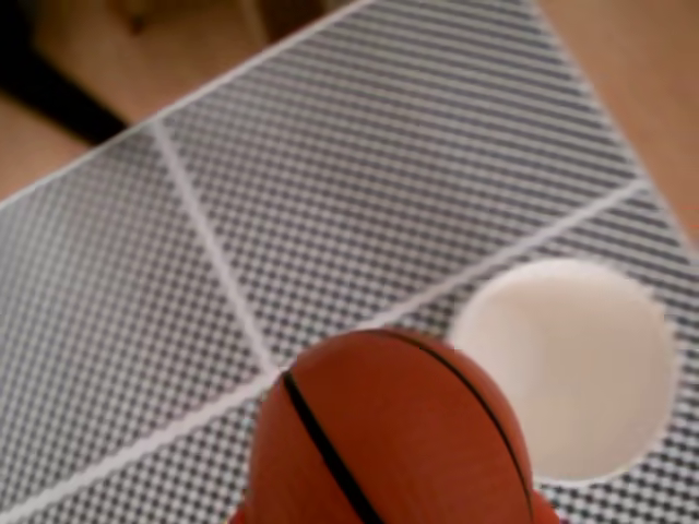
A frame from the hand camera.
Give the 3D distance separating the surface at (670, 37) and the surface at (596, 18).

2.0 inches

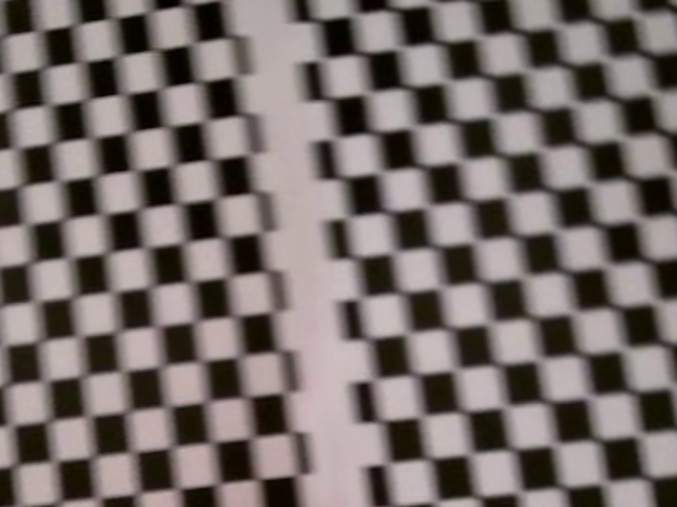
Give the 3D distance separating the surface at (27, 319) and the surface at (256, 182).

1.6 inches

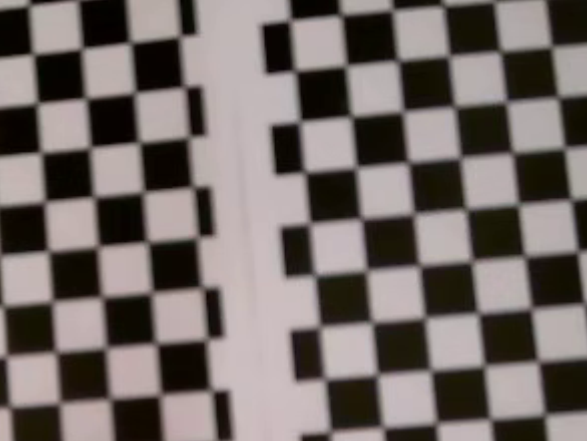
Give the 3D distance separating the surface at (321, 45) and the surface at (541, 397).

1.9 inches

